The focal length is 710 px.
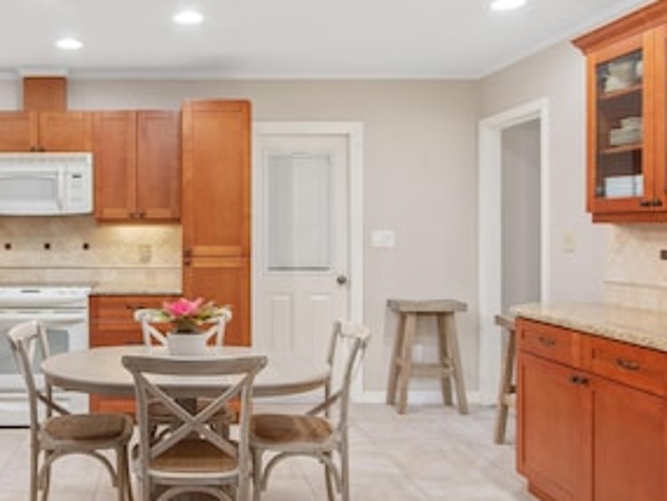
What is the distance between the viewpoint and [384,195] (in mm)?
5618

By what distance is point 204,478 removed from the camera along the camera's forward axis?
8.10ft

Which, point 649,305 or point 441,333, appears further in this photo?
point 441,333

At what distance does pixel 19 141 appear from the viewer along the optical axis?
4.74 metres

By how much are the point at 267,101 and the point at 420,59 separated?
1133 millimetres

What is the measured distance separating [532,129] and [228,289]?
8.73ft

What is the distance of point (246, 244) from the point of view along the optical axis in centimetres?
501

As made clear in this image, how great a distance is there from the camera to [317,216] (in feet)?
18.3

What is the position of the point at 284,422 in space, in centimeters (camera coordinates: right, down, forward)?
(-23, 72, 307)

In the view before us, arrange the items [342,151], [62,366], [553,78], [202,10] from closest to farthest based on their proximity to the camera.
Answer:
[62,366] → [202,10] → [553,78] → [342,151]

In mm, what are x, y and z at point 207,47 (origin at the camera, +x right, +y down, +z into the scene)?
(-830, -1322, 4518)

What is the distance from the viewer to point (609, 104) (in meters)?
3.74

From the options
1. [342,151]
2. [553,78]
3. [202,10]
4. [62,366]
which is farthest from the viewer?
[342,151]

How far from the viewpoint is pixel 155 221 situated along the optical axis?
5089mm

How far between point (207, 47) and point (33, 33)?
3.66 feet

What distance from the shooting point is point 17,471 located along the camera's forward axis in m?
3.71

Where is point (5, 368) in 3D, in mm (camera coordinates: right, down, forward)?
(-2205, 806, 4493)

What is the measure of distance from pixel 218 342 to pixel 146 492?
137 cm

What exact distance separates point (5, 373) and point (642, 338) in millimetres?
3685

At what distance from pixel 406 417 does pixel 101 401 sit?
2.13 m

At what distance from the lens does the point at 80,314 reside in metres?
4.62

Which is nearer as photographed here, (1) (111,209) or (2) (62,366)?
(2) (62,366)

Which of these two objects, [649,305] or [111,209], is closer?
[649,305]
